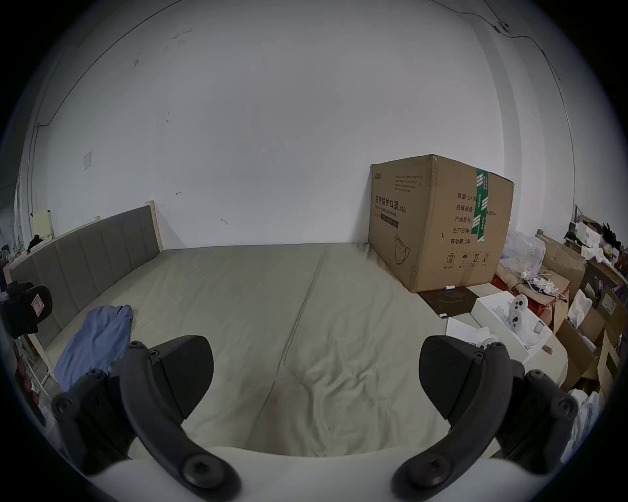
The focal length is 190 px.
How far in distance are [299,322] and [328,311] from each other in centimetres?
9.7

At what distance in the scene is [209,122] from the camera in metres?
0.858

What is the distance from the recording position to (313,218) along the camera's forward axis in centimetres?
112.9

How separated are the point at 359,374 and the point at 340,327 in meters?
0.157

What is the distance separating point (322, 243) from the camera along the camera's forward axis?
115.5 centimetres

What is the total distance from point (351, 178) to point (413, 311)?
83.1cm

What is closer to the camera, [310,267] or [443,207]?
[443,207]

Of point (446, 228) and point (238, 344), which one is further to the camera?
point (446, 228)

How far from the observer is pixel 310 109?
0.885 m

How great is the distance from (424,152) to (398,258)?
0.807 meters

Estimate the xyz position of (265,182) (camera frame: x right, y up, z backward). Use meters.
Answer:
(-0.289, 0.409, -1.036)

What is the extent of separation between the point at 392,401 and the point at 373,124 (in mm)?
1273

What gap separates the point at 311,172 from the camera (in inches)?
40.51

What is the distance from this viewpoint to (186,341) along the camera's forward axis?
6.5cm

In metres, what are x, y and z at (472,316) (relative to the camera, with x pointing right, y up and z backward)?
(0.539, -0.221, -0.457)

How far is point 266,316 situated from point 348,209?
82.9cm

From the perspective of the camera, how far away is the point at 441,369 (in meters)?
0.061

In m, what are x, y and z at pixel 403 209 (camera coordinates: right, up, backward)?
(0.367, 0.170, -0.695)

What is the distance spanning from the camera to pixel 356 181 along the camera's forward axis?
41.73 inches

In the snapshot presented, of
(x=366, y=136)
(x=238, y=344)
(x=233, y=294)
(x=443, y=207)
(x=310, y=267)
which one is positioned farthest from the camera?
(x=366, y=136)

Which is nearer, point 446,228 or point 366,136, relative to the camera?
point 446,228

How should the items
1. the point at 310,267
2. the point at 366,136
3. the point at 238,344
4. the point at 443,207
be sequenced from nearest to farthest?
the point at 238,344
the point at 443,207
the point at 310,267
the point at 366,136

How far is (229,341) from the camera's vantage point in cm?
42.1
